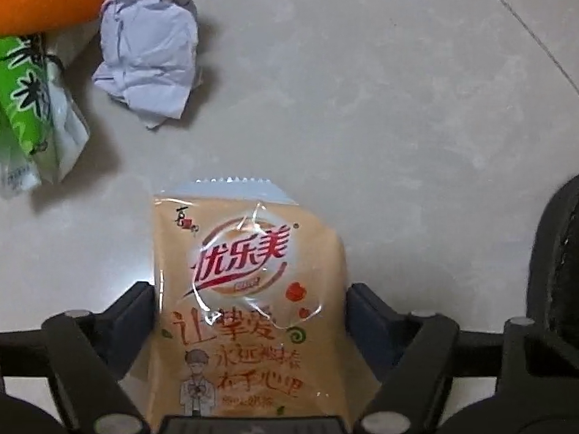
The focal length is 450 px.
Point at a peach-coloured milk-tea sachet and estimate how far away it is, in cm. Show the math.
Location: (247, 304)
Edge pixels: (158, 302), (345, 299)
Span in the image = √((345 - 158)² + (302 - 299)²) = 187 px
Physical span ≈ 5.7 cm
Distance = focal length · physical span / span in the image = 450 · 5.7 / 187 = 13.7 cm
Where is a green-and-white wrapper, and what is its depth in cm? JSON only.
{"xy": [27, 103], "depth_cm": 13.8}
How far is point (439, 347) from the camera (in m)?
0.084
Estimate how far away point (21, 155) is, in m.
0.145
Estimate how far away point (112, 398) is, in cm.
6.8
